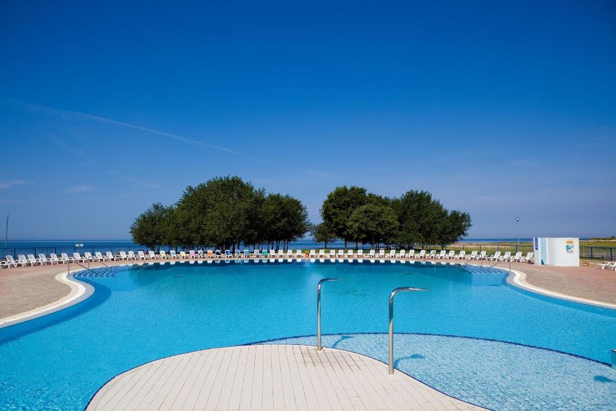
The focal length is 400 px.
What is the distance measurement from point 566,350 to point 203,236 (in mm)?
30644

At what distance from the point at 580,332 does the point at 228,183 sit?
33330 mm

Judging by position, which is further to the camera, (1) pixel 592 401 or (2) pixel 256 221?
(2) pixel 256 221

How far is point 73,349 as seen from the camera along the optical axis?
823cm

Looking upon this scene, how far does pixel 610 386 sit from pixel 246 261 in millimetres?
26220

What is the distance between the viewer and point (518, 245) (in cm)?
2858

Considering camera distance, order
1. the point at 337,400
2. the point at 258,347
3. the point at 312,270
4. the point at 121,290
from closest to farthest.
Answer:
1. the point at 337,400
2. the point at 258,347
3. the point at 121,290
4. the point at 312,270

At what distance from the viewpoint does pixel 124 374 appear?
5895 millimetres

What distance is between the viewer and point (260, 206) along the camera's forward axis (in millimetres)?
39500

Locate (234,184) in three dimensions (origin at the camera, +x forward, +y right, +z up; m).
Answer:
(39.28, -7.22, 2.08)

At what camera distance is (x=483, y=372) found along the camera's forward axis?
652cm

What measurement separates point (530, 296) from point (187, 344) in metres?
11.3

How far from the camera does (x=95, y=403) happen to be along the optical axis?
490 cm

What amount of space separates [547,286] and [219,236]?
1002 inches

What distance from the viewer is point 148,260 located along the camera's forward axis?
29500mm

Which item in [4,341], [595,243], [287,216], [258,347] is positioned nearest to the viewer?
[258,347]

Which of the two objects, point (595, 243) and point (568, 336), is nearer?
point (568, 336)

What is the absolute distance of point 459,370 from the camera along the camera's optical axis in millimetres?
6570

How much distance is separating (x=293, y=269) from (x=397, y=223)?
62.9 ft

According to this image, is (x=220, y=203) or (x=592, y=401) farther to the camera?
(x=220, y=203)

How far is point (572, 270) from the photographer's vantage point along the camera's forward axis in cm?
2027

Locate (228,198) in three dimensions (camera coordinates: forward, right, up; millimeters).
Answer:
(37094, -7379, 617)

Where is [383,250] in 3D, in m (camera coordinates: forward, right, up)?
(36.59, 6.95, -4.15)
